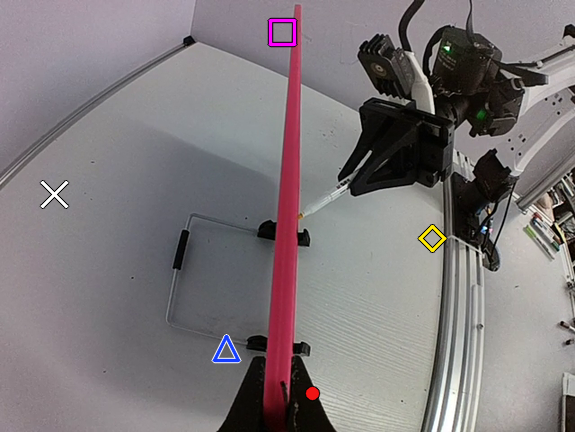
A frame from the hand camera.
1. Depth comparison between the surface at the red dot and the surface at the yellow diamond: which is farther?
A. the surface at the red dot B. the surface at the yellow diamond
B
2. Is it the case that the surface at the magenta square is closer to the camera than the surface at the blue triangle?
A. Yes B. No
B
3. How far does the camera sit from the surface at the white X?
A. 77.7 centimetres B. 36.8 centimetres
B
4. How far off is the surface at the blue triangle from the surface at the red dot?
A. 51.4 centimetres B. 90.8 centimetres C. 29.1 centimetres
C
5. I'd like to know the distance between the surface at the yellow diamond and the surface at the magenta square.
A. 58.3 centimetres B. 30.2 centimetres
A
